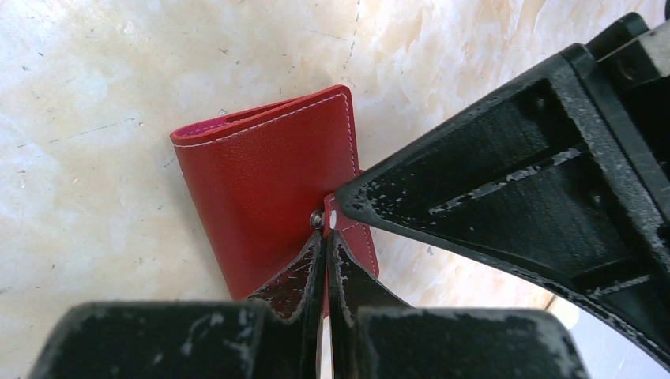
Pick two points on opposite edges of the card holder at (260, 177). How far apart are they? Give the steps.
Actual span ≈ 6.7 cm
Opposite edges: (200, 216), (358, 166)
Span in pixels = sqrt((358 - 200)^2 + (216 - 166)^2) = 166 px
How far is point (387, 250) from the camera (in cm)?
22.1
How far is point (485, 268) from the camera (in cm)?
31.5
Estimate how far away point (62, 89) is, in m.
0.103
